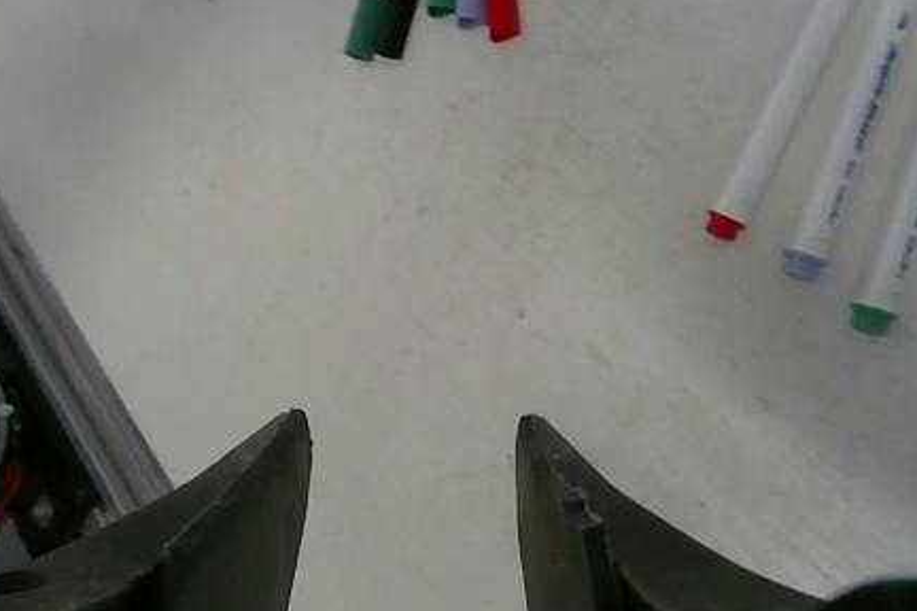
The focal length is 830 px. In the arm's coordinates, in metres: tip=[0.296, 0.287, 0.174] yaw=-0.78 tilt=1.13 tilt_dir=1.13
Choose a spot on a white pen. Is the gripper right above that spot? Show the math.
White pen: at (788, 100)
Going straight down, the gripper lands at: (703, 443)
Offset right in the image ~ 0.036 m
Offset up in the image ~ 0.106 m
Image right, in the arm's axes = (cos(yaw), sin(yaw)) = (cos(-0.78), sin(-0.78)) = (0.711, -0.703)
Image up, in the arm's axes = (-sin(yaw), cos(yaw)) = (0.703, 0.711)
Move = offset right * image right + offset up * image up = 0.036 * (0.711, -0.703) + 0.106 * (0.703, 0.711) = (0.100, 0.050) m
Goal = tip + move = (0.296, 0.287) + (0.100, 0.050) = (0.396, 0.337) m
Length of the move = sqrt(0.100**2 + 0.050**2) = 0.112 m
Lined up (within 0.02 m)? 0.112 >= 0.02, so no
